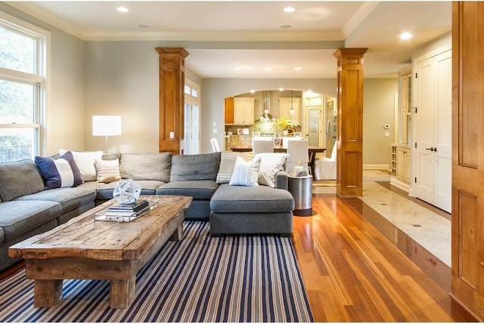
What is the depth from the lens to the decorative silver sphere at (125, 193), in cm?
301.0
